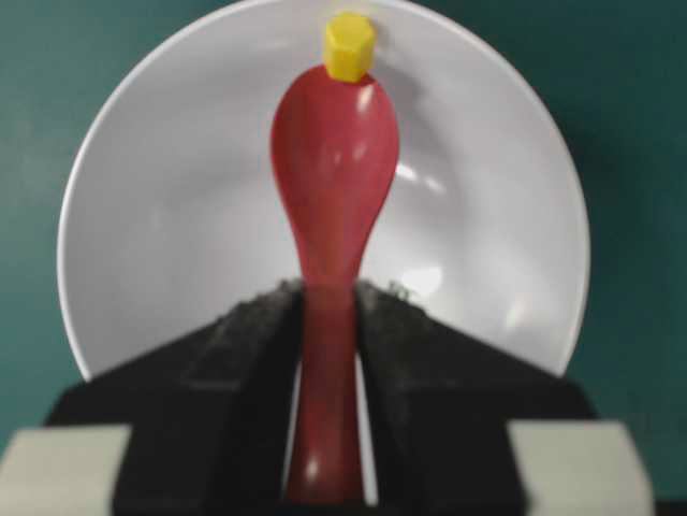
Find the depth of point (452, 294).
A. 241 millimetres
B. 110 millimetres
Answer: A. 241 millimetres
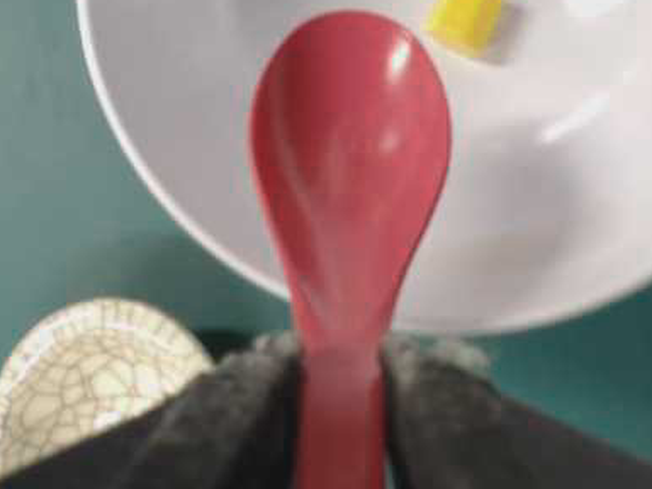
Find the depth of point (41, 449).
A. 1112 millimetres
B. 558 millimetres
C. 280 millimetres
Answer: C. 280 millimetres
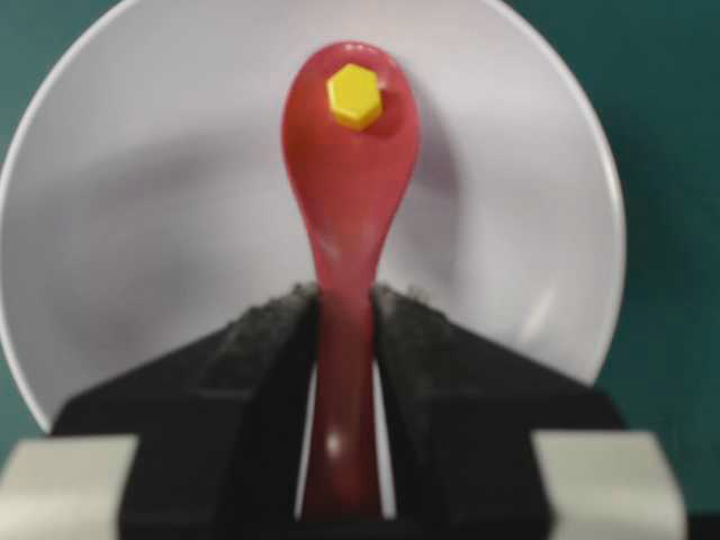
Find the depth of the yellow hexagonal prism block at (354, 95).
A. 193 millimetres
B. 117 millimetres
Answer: A. 193 millimetres
